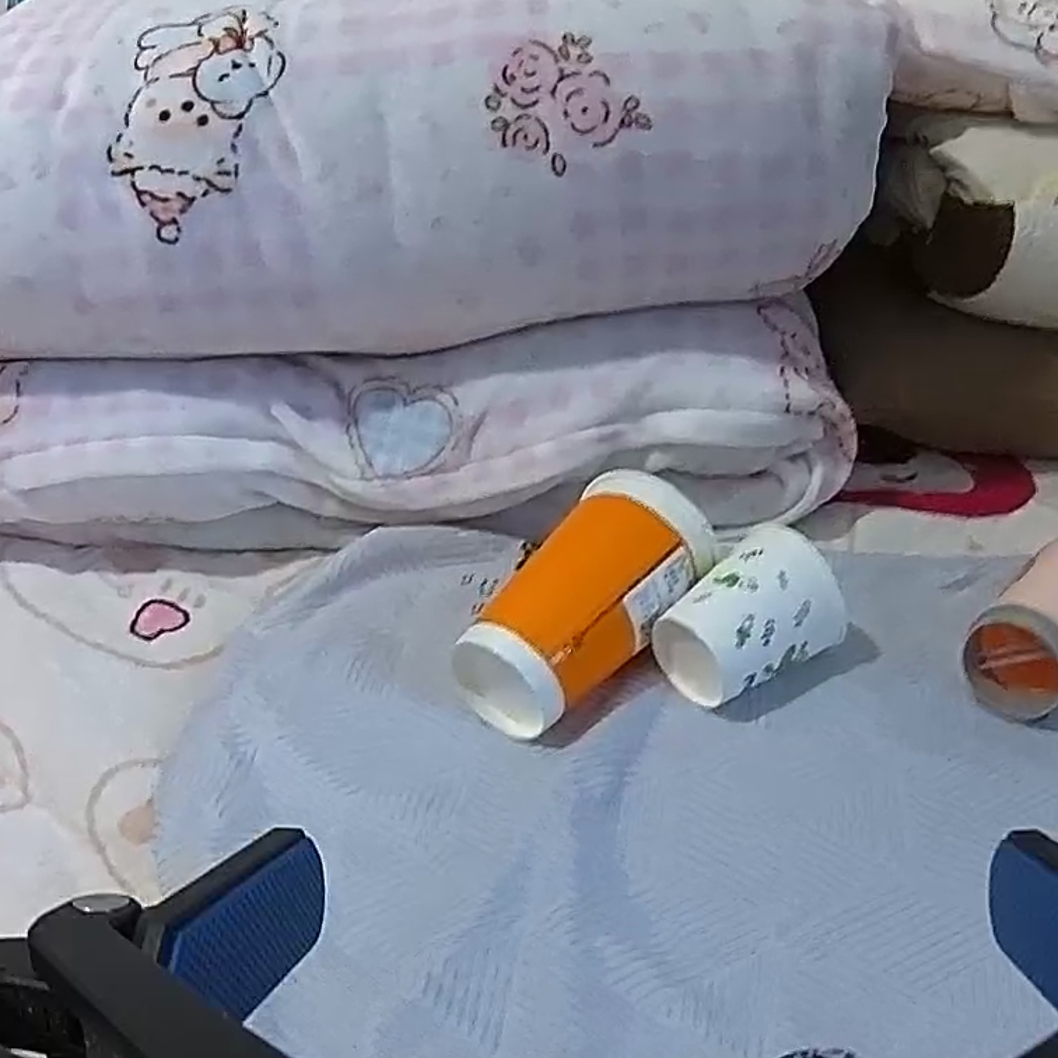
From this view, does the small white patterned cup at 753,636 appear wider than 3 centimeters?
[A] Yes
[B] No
[A]
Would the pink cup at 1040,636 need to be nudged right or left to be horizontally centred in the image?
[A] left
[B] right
[A]
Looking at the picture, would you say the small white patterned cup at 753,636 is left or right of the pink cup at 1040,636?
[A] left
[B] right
[A]
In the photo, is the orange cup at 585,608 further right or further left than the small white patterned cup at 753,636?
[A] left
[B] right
[A]
